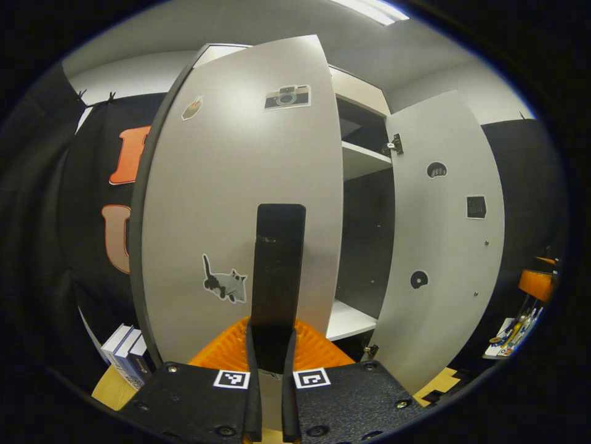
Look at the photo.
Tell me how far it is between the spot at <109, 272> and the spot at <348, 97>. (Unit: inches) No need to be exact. Just about 18 inches.
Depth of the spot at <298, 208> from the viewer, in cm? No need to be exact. Roughly 11 centimeters.
